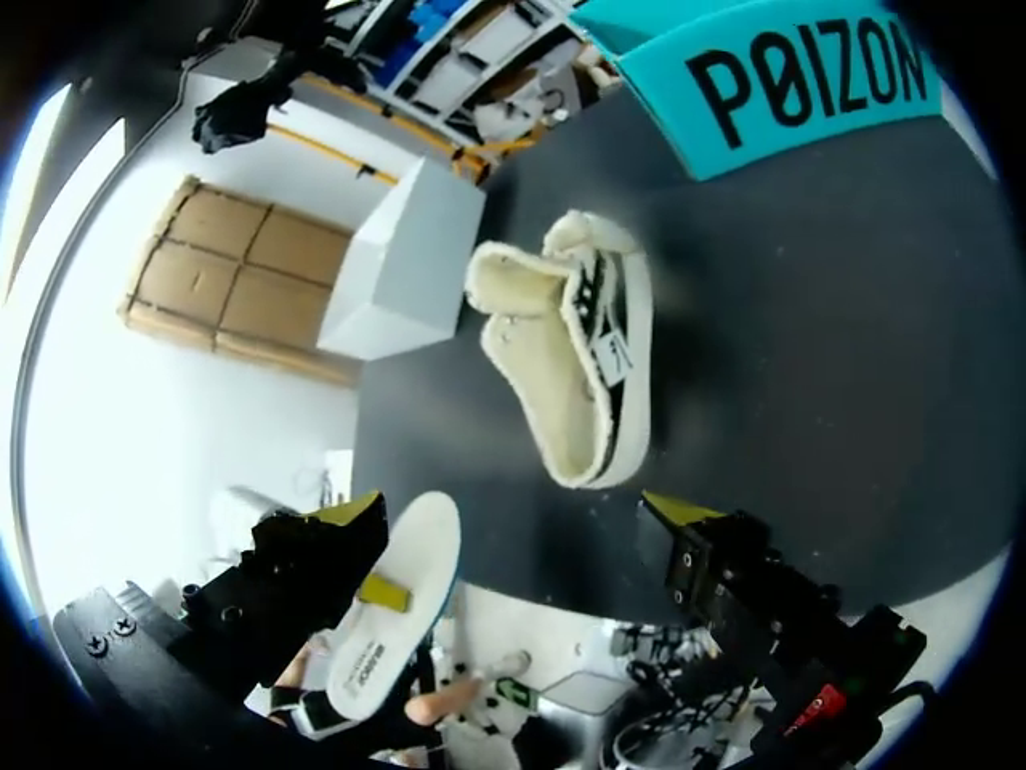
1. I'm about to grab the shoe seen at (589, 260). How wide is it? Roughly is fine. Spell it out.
five inches
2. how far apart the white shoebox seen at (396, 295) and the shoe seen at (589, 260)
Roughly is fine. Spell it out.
twelve inches
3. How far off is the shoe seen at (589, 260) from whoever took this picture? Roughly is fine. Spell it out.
ten inches
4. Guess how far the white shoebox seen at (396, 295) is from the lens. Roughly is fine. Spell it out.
seventeen inches
